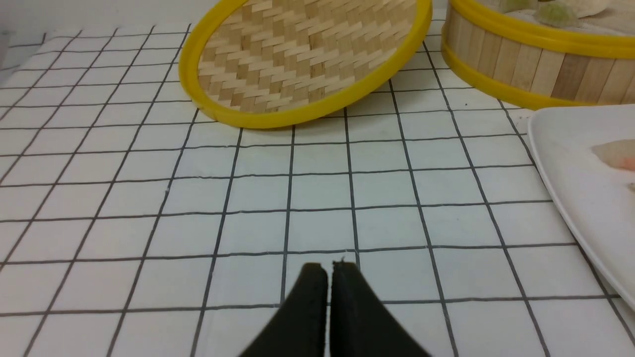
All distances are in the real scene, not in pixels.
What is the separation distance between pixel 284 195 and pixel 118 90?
23.8cm

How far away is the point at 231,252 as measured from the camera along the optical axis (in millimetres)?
295

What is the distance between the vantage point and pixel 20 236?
312mm

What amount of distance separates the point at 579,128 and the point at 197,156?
30.4 centimetres

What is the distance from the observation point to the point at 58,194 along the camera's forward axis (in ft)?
1.125

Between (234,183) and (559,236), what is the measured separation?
0.755 feet

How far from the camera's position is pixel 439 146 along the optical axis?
1.203 ft

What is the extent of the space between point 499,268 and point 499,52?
0.205 metres

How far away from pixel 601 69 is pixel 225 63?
31.6 centimetres

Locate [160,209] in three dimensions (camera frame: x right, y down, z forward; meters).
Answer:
(-0.116, 0.019, 0.327)

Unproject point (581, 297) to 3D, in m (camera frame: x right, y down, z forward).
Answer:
(0.151, 0.065, 0.260)

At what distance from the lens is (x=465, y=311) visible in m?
0.256

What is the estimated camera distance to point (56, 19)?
56.1 centimetres

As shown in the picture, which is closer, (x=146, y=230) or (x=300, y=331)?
(x=300, y=331)

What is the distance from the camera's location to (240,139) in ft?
1.265

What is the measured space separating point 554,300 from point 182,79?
0.335 m

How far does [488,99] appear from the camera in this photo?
1.354 feet

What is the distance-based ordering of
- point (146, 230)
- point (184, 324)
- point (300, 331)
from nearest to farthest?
point (300, 331)
point (184, 324)
point (146, 230)

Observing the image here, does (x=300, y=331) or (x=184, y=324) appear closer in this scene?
(x=300, y=331)

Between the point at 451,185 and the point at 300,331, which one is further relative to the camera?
the point at 451,185

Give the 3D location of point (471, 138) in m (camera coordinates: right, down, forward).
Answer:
(0.126, -0.038, 0.371)

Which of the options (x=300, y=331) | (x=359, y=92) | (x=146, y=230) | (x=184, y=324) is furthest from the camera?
(x=359, y=92)

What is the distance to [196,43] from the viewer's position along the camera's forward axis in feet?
1.366
